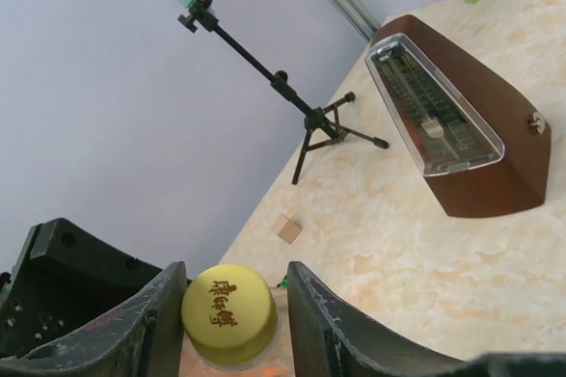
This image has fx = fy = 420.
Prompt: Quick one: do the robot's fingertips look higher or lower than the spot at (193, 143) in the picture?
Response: lower

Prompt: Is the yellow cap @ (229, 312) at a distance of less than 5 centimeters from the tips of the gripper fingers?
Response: yes

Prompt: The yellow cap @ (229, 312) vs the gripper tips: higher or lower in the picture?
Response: lower

